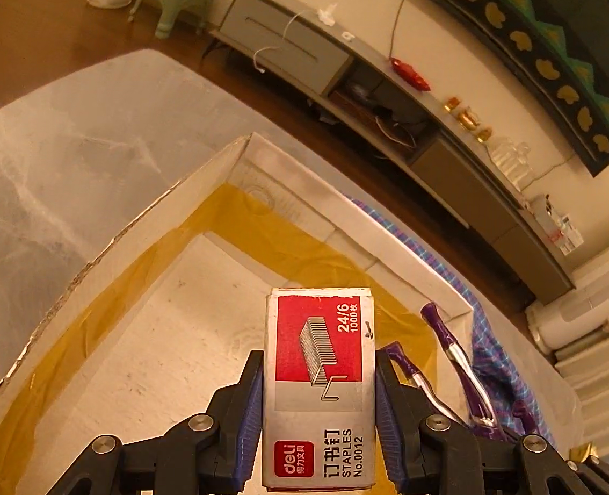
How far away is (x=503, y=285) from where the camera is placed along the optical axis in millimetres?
1725

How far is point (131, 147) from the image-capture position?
31.8cm

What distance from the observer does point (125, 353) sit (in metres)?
0.204

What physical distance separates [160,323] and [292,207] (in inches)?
5.25

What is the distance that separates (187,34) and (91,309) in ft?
6.328

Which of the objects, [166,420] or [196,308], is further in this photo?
[196,308]

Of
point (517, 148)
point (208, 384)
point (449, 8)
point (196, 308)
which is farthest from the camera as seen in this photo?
point (517, 148)

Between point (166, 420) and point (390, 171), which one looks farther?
point (390, 171)

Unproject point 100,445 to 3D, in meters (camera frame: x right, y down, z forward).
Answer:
(-0.052, 0.048, 0.060)

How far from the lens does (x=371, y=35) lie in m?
1.383

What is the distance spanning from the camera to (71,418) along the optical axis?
0.514 feet

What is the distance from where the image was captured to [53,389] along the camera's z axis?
0.415 feet

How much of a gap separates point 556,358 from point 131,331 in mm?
2373

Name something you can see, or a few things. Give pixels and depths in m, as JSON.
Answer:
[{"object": "white box", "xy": [143, 218], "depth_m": 0.138}]

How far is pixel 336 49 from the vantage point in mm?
1197

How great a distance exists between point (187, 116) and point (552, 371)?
0.876 metres

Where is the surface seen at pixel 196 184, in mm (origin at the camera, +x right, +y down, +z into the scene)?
(-62, -37, 182)

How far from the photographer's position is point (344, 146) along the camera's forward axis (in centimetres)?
157.0
